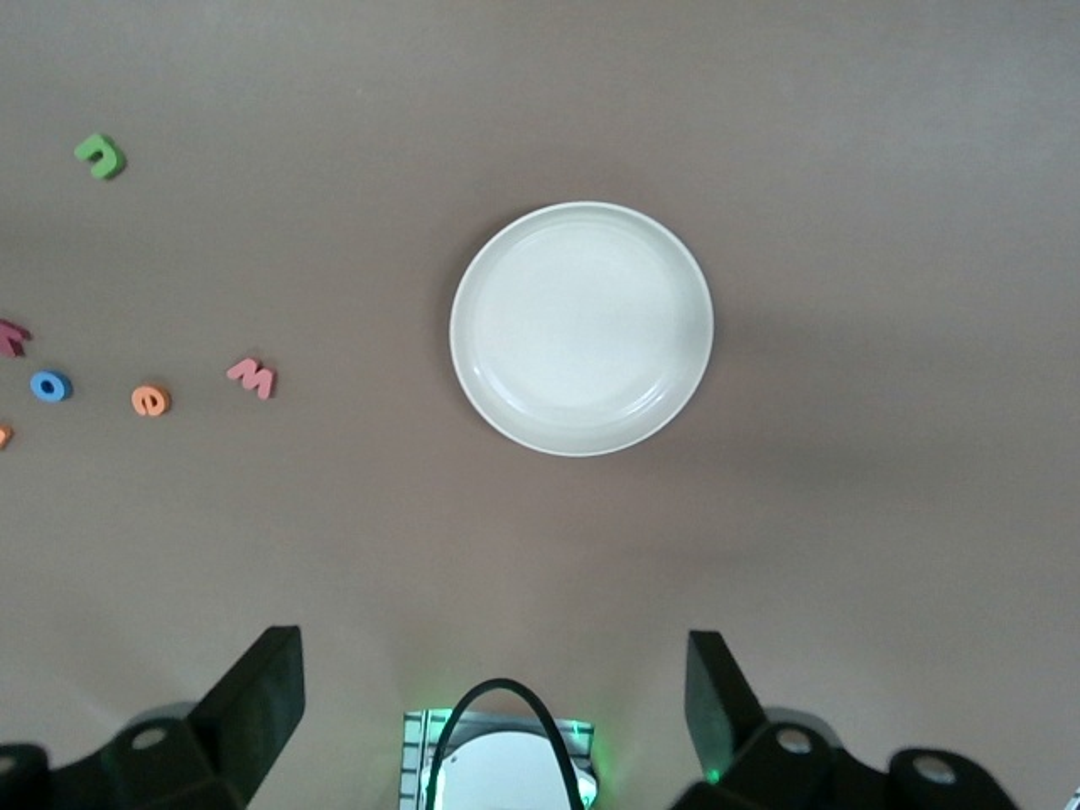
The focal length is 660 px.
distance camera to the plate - 50 centimetres.
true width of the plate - 20 centimetres.
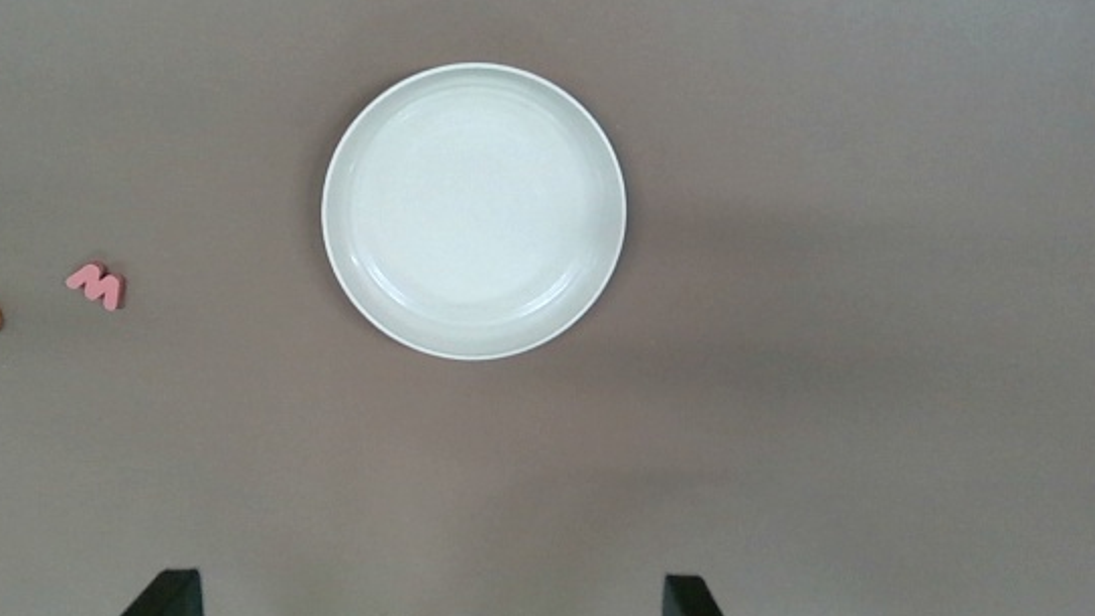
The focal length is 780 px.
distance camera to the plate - 52 centimetres.
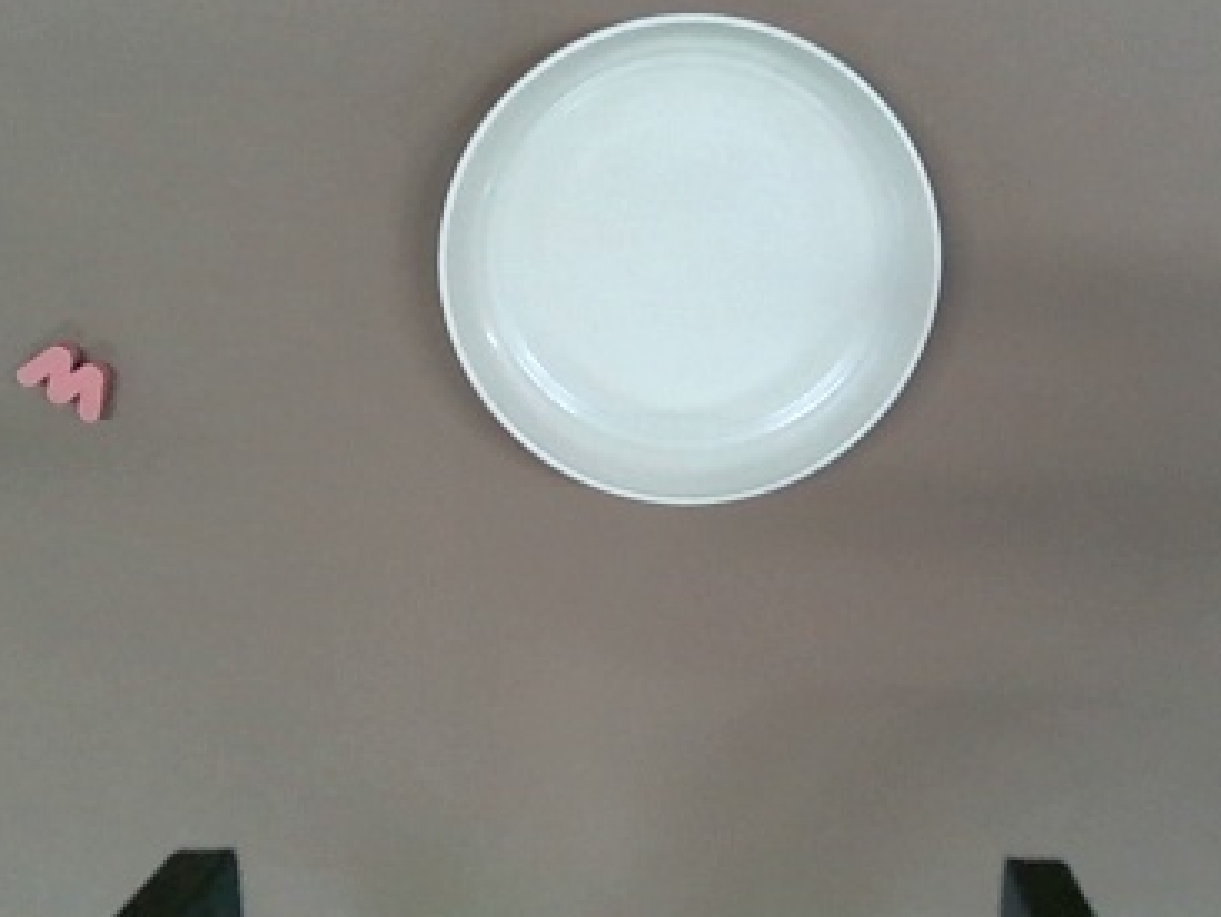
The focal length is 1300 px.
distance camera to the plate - 52 centimetres.
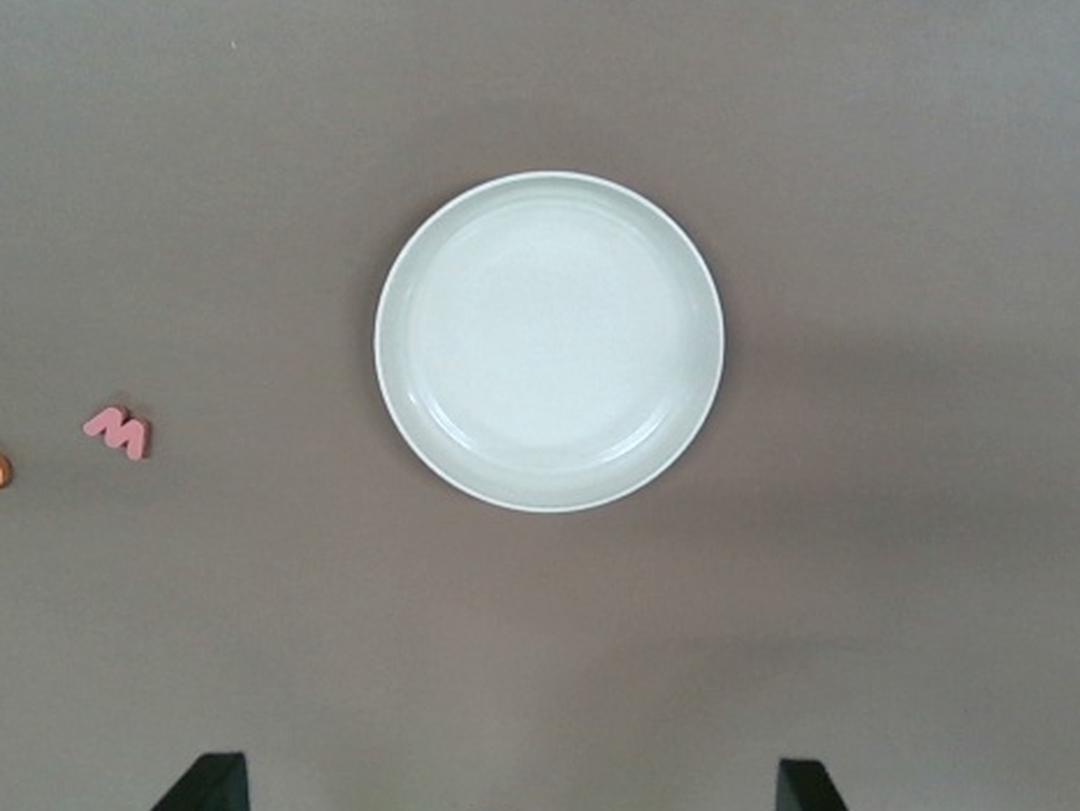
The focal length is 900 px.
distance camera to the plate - 52 centimetres.
